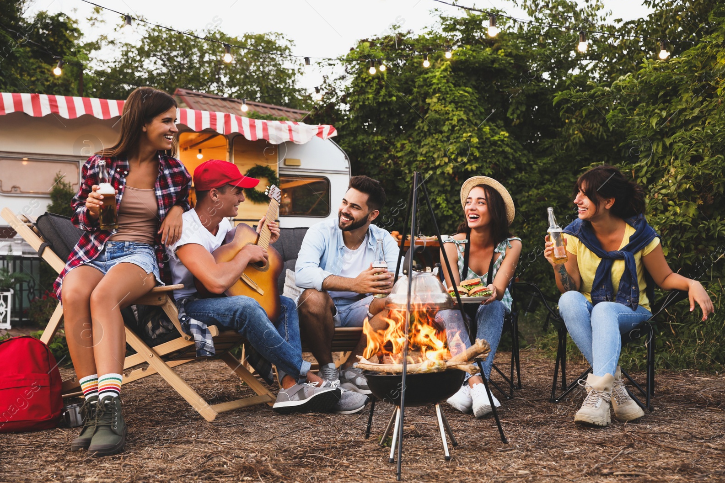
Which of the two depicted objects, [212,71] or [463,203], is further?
[212,71]

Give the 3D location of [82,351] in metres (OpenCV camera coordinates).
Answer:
(-1.24, 0.49, 2.66)

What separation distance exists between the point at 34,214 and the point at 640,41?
894 cm

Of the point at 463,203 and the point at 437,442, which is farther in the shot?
the point at 463,203

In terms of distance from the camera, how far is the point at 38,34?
51.0 ft

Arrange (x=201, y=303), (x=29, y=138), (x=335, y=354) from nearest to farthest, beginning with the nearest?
(x=201, y=303) < (x=335, y=354) < (x=29, y=138)

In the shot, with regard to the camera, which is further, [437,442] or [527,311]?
[527,311]

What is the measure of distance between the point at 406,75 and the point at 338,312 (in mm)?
7528

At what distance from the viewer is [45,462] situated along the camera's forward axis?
2.37 m

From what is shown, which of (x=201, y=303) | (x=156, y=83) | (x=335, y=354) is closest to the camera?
(x=201, y=303)

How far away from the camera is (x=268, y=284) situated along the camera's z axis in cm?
337

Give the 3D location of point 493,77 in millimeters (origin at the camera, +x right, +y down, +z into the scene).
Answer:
(2222, -2789, 10185)

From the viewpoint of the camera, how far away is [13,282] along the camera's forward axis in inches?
291

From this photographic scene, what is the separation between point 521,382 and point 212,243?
2349 millimetres

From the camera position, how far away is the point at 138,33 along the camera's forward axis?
25.1 metres

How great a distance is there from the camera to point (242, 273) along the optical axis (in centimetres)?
323

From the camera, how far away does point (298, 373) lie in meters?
3.25

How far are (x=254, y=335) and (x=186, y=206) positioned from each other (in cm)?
80

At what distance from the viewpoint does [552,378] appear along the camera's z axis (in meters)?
4.41

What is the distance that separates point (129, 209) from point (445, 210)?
6720 mm

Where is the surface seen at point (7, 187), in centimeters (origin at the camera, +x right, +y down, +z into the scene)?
(-446, -68, 752)

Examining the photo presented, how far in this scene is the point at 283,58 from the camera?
26.6m

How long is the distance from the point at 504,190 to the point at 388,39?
26.1ft
